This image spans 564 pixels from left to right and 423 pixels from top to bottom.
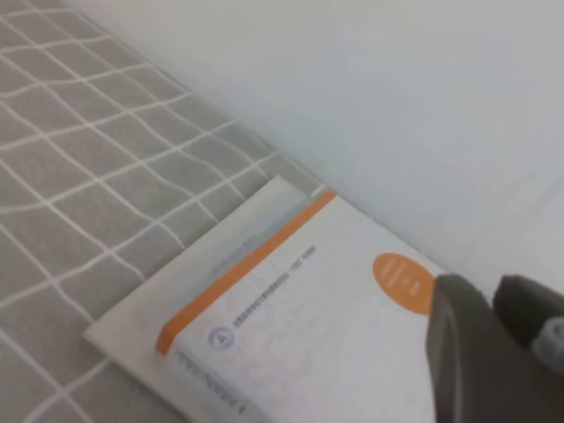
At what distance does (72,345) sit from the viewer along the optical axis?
233mm

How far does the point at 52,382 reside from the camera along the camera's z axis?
217mm

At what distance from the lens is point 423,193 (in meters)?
0.399

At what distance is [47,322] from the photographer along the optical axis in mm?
236

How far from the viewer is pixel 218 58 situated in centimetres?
43.6

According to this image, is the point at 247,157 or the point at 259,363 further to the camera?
the point at 247,157

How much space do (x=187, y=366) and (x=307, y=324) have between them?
6.7cm

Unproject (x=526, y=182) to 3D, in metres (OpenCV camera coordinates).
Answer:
(0.170, -0.030, 0.363)

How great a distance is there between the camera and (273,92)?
1.395ft

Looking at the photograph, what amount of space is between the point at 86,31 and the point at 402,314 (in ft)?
1.133

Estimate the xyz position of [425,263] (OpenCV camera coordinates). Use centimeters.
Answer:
(10.2, 2.5, 36.0)

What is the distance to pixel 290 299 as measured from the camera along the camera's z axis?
11.08 inches

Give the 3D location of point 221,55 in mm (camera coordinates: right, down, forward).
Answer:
(-41, -139, 434)

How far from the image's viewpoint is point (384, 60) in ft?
1.227

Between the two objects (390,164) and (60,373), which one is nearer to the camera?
(60,373)

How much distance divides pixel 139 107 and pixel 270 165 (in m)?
0.105

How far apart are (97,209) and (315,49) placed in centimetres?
20.0

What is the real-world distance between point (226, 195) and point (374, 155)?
0.122 meters

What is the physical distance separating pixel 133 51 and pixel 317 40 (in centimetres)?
16.7

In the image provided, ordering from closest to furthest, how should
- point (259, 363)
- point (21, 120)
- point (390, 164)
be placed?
point (259, 363)
point (21, 120)
point (390, 164)

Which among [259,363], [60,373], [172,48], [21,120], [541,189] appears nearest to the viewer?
[60,373]

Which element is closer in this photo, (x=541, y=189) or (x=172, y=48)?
(x=541, y=189)

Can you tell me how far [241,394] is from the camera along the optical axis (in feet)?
0.751
